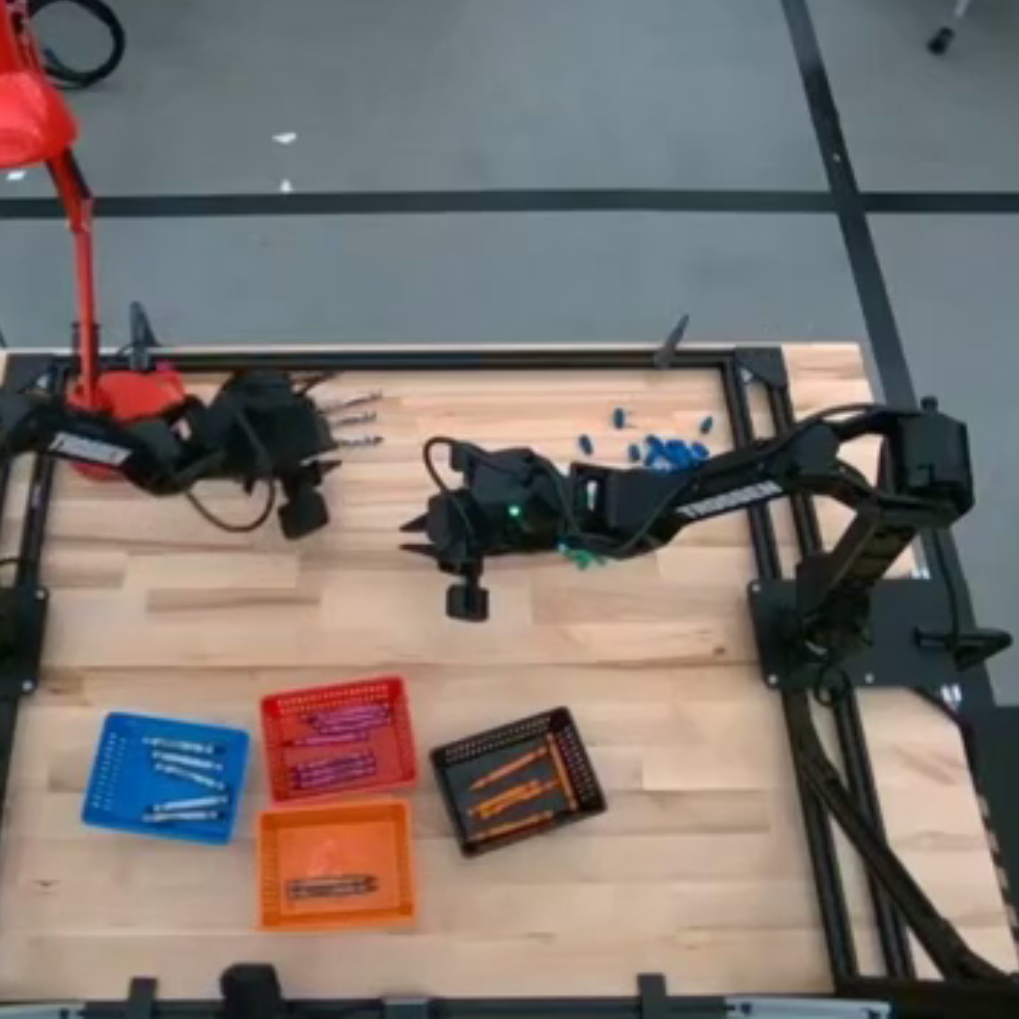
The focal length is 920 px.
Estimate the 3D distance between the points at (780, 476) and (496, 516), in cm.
27.7
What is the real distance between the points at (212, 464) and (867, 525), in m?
0.60
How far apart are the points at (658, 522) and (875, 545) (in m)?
0.18
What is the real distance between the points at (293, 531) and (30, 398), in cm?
34.6
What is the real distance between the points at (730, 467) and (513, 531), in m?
0.22
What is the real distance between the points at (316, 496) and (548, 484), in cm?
29.7
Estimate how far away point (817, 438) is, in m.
0.71
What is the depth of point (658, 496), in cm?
80.9
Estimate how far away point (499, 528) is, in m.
0.90
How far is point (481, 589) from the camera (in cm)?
93.4
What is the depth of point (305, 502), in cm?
100.9
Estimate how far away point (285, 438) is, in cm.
98.8
